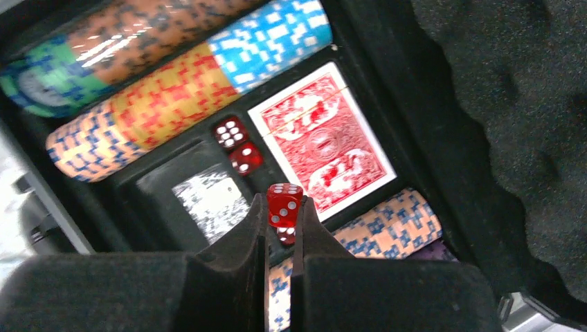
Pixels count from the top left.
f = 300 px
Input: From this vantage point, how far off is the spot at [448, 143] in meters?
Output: 0.175
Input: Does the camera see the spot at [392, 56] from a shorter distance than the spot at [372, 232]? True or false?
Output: True.
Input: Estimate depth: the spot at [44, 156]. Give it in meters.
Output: 0.176
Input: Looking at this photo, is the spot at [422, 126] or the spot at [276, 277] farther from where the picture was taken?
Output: spot at [422, 126]
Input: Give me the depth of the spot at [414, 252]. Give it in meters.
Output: 0.205
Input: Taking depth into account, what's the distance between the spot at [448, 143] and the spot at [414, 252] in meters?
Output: 0.079
